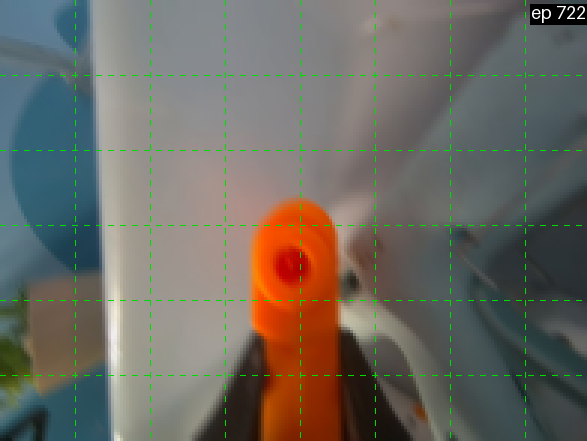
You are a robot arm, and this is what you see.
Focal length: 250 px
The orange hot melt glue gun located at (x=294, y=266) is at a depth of 7.4 cm.
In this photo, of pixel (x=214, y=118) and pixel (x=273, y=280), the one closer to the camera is pixel (x=273, y=280).
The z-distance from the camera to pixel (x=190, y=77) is 9.5 cm.
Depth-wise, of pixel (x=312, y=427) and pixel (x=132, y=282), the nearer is pixel (x=312, y=427).
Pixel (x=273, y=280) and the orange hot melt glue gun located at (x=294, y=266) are 0.7 cm apart.
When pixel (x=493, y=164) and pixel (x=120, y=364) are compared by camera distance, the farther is pixel (x=120, y=364).
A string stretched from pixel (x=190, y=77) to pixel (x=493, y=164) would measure 10.6 cm.
